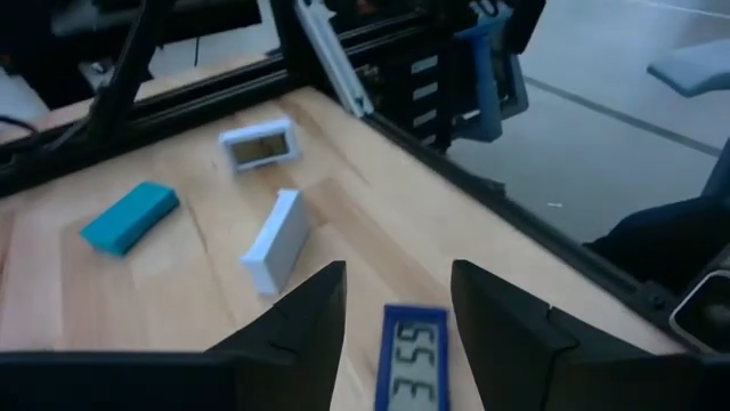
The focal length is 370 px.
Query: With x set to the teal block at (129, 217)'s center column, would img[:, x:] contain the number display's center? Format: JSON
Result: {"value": "yes"}
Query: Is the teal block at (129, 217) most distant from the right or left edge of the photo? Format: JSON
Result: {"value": "right"}
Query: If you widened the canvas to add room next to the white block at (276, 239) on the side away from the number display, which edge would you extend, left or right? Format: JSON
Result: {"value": "left"}
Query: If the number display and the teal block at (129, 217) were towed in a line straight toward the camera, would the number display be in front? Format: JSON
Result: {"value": "yes"}
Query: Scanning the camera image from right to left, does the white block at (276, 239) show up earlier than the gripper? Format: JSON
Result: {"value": "no"}
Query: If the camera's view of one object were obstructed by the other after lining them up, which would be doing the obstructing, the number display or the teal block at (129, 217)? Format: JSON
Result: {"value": "the number display"}
